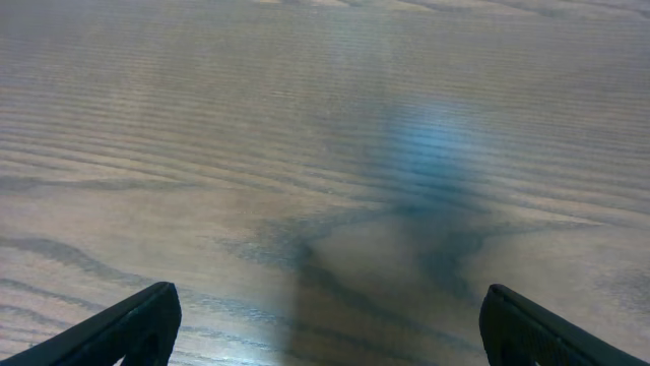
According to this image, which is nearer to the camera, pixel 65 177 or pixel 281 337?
pixel 281 337

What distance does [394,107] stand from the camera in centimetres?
23.5

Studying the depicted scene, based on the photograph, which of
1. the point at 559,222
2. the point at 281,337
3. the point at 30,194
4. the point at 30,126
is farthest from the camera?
the point at 30,126

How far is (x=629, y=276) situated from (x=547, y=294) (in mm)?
48

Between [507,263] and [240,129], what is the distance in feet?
0.62

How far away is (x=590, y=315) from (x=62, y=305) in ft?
0.96

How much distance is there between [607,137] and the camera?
21.9 cm

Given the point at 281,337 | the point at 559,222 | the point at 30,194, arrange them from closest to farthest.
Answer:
the point at 281,337 < the point at 559,222 < the point at 30,194

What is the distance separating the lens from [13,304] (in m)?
0.19

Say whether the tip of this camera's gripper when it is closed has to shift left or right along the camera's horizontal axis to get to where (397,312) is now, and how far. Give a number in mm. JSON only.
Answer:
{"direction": "right", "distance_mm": 39}

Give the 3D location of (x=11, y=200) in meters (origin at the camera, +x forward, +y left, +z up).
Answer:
(0.217, 0.210, -0.011)

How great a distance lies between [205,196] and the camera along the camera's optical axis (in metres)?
0.21

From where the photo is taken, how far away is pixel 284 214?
206mm

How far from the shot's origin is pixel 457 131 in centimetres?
22.5

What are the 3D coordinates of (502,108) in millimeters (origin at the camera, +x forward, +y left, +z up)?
(232, -123, 53)

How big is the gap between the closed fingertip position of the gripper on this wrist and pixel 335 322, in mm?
93

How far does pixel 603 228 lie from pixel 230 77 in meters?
0.27

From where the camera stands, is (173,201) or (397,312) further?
(173,201)

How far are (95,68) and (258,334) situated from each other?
24.5 cm

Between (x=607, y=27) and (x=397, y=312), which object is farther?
(x=607, y=27)

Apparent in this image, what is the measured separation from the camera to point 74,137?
0.24 metres

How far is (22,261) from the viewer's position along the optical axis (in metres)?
0.20

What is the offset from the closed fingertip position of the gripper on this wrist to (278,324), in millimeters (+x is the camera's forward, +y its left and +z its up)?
(84, 26, -43)

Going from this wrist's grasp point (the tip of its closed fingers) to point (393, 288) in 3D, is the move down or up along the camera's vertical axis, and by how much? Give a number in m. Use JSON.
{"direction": "down", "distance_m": 0.025}

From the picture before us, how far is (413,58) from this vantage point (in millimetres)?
254

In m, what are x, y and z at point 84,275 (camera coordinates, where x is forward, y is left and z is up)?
(0.195, 0.145, -0.054)

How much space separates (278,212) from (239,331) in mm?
70
